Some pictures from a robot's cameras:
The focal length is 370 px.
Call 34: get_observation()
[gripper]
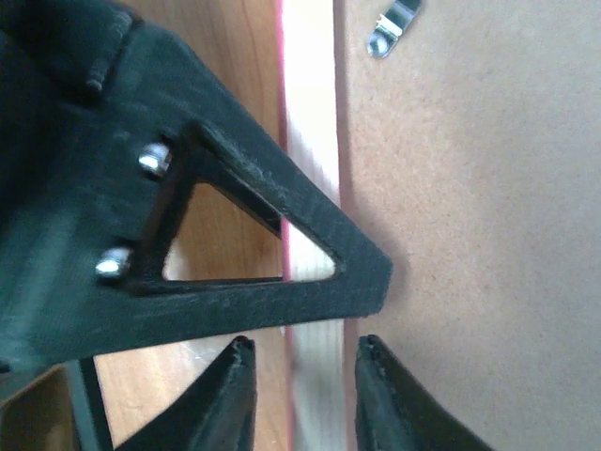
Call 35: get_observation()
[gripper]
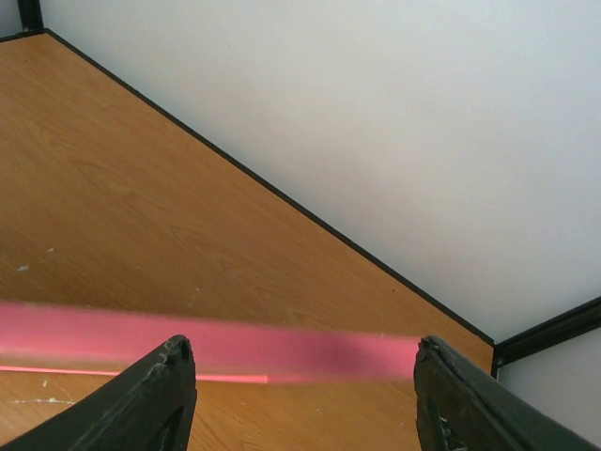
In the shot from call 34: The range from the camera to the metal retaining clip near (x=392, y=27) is 17.7 cm.
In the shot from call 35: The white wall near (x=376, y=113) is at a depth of 56.7 cm.
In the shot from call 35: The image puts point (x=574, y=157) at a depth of 47.6 cm.
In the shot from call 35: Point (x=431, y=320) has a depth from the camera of 67.3 cm.
